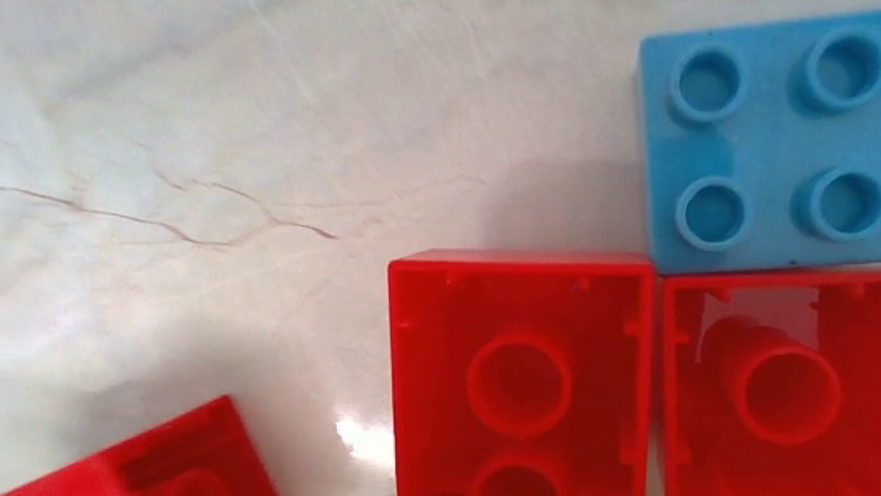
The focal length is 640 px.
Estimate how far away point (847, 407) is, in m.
0.082
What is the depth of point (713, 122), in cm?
8.0
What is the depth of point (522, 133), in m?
0.105
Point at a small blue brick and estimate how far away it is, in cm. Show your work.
Location: (854, 136)
Opposite edges: (835, 17), (853, 261)
Apparent size = √((853 - 835)² + (261 - 17)²) = 245 px
Real size ≈ 3.0 cm
Depth = focal length × real size / apparent size = 640 × 3.0 / 245 = 7.8 cm
